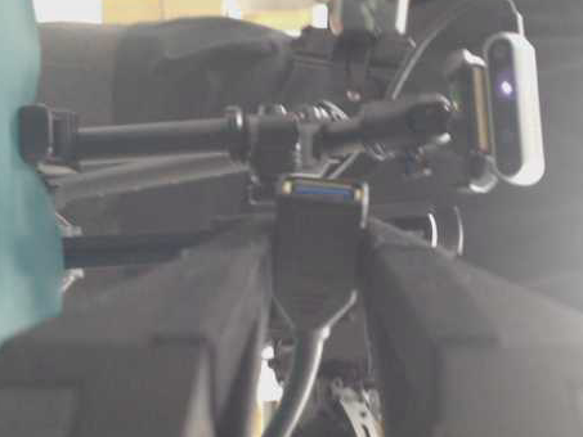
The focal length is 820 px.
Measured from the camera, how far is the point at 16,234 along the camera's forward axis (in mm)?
480

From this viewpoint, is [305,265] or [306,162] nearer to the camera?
[305,265]

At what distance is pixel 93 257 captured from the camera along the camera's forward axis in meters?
0.511

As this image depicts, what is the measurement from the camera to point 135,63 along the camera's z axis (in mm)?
1046

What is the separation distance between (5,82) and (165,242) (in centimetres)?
13.3

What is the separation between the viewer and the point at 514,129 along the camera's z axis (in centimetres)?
49.2

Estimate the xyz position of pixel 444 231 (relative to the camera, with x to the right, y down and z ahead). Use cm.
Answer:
(9.5, 0.8, 51.0)

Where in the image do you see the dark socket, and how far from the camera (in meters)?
(318, 222), 0.157 meters

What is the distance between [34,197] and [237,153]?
0.135m

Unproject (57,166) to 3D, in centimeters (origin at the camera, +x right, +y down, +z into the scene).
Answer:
(-14.9, -3.3, 51.8)

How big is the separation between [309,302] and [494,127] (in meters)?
0.366

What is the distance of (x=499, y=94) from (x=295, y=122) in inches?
5.41

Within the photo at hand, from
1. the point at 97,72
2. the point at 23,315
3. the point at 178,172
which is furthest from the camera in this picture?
the point at 97,72

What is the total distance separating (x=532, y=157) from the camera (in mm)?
494

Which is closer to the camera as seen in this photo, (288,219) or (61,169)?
(288,219)

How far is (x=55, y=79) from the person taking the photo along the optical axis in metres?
1.034

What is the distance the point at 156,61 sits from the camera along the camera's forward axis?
1.045 meters

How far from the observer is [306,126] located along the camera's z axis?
583mm
